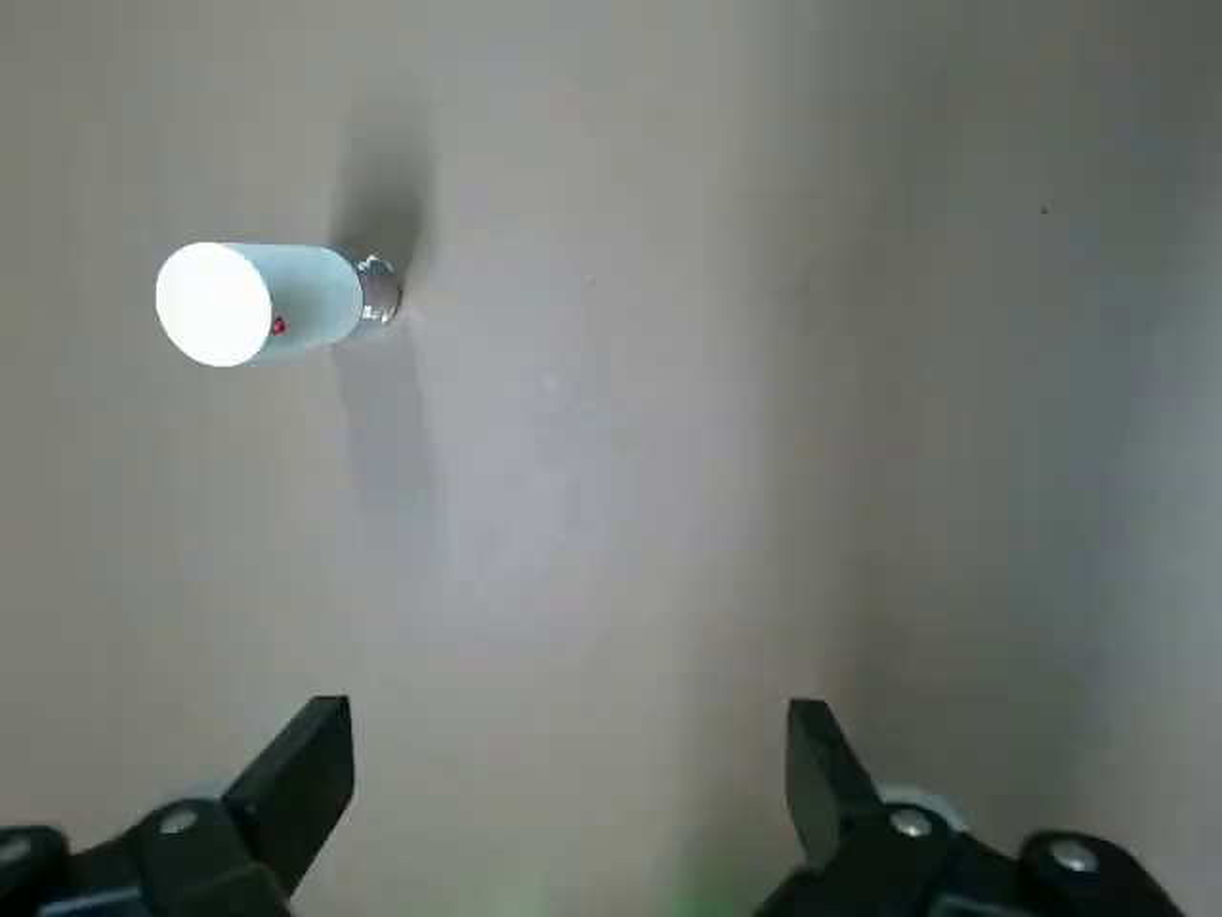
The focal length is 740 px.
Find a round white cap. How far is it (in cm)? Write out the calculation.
Pixel: (214, 300)
Opposite edges: (214, 243), (214, 365)
Apparent span = 365 − 243 = 122 px
Physical span ≈ 5.8 cm
Depth = focal length × physical span / apparent span = 740 × 5.8 / 122 = 35.2 cm
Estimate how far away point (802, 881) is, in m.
0.078
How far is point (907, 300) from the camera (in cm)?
50.0
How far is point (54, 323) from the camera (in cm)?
54.2
